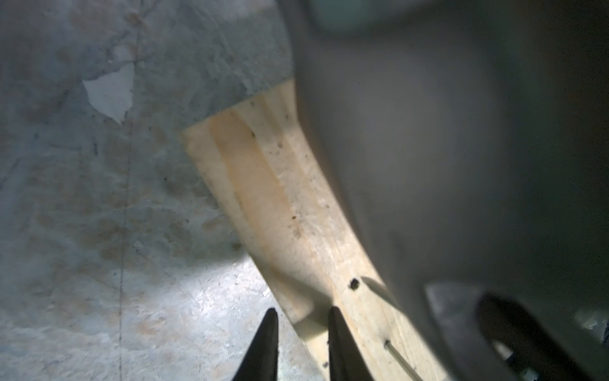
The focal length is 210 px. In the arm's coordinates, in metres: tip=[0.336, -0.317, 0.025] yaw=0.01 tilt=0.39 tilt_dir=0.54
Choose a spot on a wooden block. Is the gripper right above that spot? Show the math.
Wooden block: pixel (269, 151)
Going straight down, the gripper lands at: (300, 315)
Gap right in the image ≈ -0.010 m
Gap up in the image ≈ 0.067 m
Image right, in the arm's axes = (cos(yaw), sin(yaw)) = (cos(0.01), sin(0.01)) = (1.000, 0.010)
Image up, in the arm's axes = (-sin(yaw), cos(yaw)) = (-0.010, 1.000)
Move = gap right × image right + gap up × image up = -0.010 × (1.000, 0.010) + 0.067 × (-0.010, 1.000) = (-0.011, 0.067) m
New position = tip + move = (0.336, -0.317) + (-0.011, 0.067) = (0.325, -0.250) m
Distance to move = √((-0.011)² + 0.067²) = 0.068 m
Lined up (within 0.02 m)? 0.068 ≥ 0.02, so no
